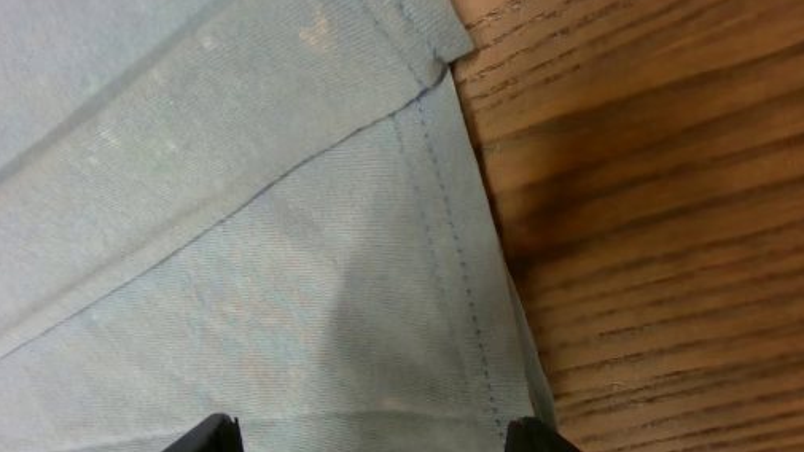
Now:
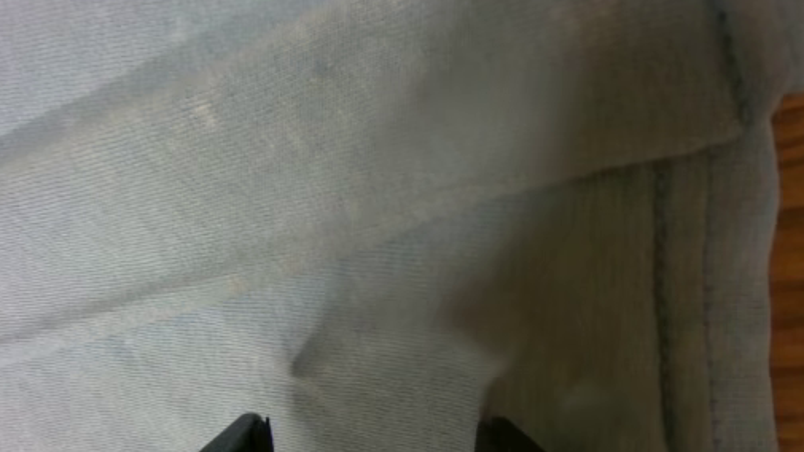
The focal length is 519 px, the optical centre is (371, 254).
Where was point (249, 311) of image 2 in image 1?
[168, 274]
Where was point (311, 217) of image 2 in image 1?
[195, 197]
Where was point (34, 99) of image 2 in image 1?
[4, 146]
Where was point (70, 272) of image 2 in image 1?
[46, 269]
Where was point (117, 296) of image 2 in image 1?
[79, 281]
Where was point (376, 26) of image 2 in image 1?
[208, 60]
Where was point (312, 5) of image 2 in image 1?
[167, 53]
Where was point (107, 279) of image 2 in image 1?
[71, 269]
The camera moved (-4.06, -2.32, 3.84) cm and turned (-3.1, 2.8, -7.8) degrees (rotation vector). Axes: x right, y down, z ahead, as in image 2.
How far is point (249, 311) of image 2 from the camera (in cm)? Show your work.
Same point in image 1: (168, 274)
Lens distortion: small
Corrected for the turn = (168, 274) rotated by (3.1, -2.8, 7.8) degrees = (139, 216)
Parallax in x = 139 - 249 = -110 px
Pixels from centre = 139 - 371 = -232 px
Depth = (focal length * move right - pixels from centre * move ahead) / parallax = (519 * (-4.06) - (-232) * 3.84) / (-110) = (-2107.14 - (-890.88)) / (-110) = -1216.26 / (-110) = 11.1 cm
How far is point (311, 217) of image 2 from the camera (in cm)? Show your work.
Same point in image 1: (195, 197)
Lens distortion: small
Corrected for the turn = (195, 197) rotated by (3.1, -2.8, 7.8) degrees = (176, 141)
Parallax in x = 176 - 311 = -135 px
Pixels from centre = 176 - 371 = -195 px
Depth = (focal length * move right - pixels from centre * move ahead) / parallax = (519 * (-4.06) - (-195) * 3.84) / (-135) = (-2107.14 - (-748.8)) / (-135) = -1358.34 / (-135) = 10.1 cm
